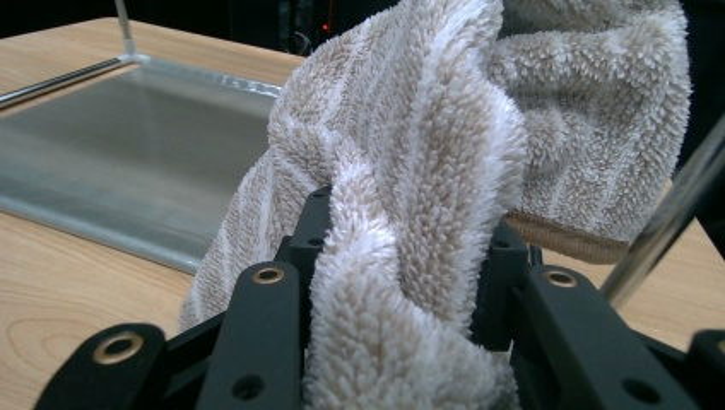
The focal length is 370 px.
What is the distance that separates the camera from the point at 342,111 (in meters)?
0.10

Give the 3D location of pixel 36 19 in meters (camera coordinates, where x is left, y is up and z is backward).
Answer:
(0.904, 0.516, -1.030)

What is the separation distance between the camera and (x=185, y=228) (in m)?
0.25

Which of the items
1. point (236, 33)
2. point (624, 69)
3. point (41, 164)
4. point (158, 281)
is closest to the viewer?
point (624, 69)

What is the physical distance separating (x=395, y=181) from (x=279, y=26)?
1606 mm

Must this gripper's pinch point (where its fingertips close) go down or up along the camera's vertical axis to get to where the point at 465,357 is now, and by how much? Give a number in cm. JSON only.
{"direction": "down", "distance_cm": 2.2}

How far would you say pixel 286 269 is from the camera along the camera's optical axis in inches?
2.89

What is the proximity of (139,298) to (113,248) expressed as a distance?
4.7cm

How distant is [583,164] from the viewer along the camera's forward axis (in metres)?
0.09

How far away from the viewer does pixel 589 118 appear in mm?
89

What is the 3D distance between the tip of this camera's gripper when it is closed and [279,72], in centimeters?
43.3

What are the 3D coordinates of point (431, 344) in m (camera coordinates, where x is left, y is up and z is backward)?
(-0.012, -0.025, -0.066)

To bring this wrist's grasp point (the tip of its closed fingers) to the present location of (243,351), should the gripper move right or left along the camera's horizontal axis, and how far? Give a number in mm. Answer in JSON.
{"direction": "left", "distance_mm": 26}

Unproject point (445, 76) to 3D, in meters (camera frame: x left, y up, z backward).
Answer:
(-0.017, 0.026, -0.076)

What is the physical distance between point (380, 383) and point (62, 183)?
30.6 cm

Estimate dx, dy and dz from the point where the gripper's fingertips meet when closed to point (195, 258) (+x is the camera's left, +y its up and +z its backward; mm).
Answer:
(111, -27, -115)

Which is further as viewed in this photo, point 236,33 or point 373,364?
point 236,33

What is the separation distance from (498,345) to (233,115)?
0.36 metres

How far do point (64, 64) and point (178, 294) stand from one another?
15.78 inches

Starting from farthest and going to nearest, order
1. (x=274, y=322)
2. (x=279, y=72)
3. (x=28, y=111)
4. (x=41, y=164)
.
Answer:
1. (x=279, y=72)
2. (x=28, y=111)
3. (x=41, y=164)
4. (x=274, y=322)

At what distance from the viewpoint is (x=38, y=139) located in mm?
309

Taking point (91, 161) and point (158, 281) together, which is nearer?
point (158, 281)

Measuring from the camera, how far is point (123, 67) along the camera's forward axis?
445 millimetres

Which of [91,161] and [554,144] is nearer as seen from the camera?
[554,144]

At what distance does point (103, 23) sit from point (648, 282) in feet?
2.47

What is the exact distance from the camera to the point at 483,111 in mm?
73

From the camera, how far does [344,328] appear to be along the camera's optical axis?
0.07m
